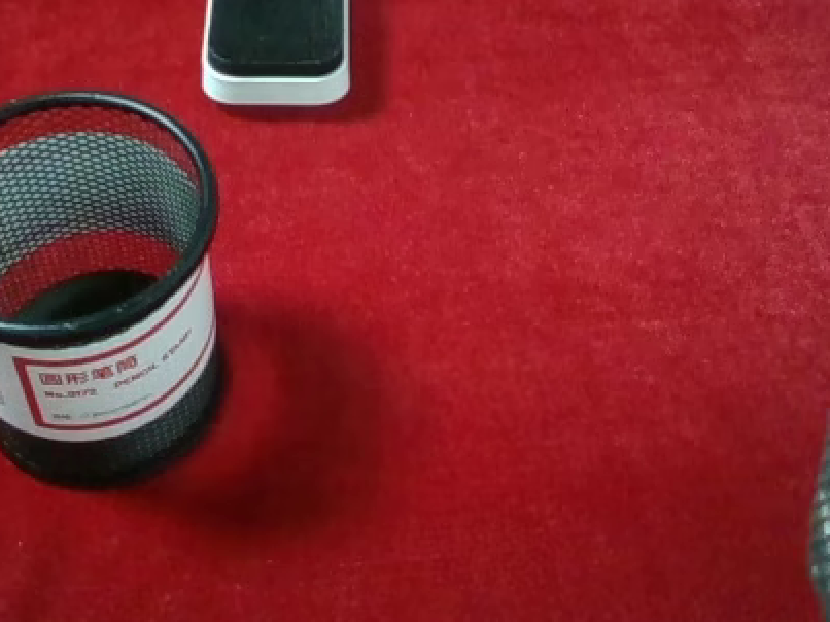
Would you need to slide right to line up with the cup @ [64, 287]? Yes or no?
No.
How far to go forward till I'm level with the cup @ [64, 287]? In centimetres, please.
29.5 centimetres.
